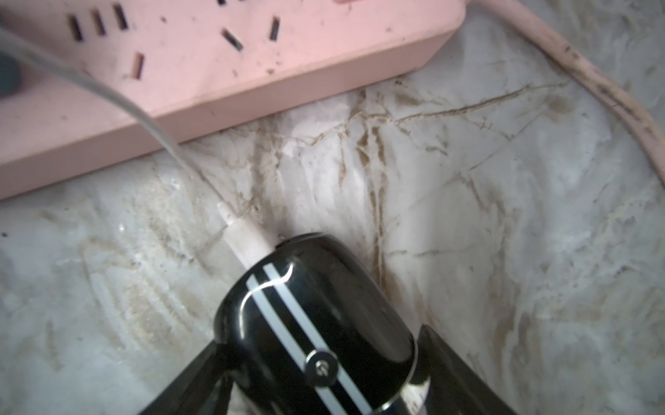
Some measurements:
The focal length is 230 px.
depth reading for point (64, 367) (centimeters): 9.1
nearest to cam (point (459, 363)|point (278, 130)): point (459, 363)
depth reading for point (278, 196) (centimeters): 10.0
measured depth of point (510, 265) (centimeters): 11.1
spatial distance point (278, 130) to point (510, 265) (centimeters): 12.3
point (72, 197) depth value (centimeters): 9.2
